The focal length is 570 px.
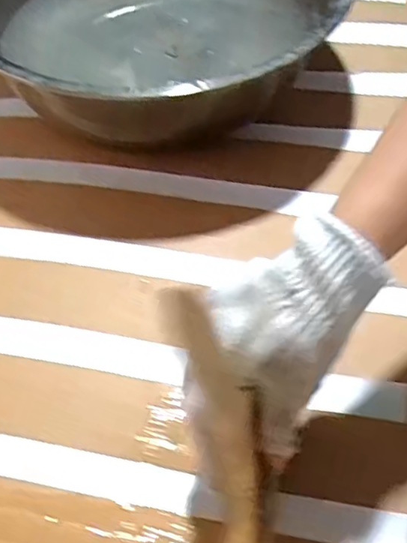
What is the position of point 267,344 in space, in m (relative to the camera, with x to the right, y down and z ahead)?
(0.032, 0.036, 0.284)

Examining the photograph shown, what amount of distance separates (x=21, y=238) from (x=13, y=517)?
0.737ft

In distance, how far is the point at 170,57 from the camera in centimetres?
55.5

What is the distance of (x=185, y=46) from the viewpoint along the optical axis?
561 mm

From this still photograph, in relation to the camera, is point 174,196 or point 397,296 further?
point 174,196

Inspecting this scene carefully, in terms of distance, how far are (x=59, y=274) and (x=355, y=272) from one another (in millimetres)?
263

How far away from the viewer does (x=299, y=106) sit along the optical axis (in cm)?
56.5

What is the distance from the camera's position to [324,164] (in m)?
0.533

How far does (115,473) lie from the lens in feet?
1.231

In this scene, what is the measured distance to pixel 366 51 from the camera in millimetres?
635

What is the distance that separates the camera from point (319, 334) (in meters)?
0.284

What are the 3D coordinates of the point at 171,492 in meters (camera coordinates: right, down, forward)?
(-0.021, 0.143, 0.369)

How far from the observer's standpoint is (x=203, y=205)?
0.500 m

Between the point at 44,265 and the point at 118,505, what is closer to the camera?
the point at 118,505

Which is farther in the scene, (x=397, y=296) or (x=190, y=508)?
(x=397, y=296)

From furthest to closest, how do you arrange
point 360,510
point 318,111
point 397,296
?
point 318,111 > point 397,296 > point 360,510

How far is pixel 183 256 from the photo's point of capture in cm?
46.6

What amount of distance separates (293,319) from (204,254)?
19.1 centimetres

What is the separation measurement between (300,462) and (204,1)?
0.504 metres

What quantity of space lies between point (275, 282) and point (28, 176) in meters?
0.324

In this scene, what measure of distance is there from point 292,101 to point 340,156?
0.079m

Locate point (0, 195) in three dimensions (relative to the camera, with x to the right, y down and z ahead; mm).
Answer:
(-182, -68, 522)

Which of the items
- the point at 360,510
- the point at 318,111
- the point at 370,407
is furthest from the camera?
the point at 318,111
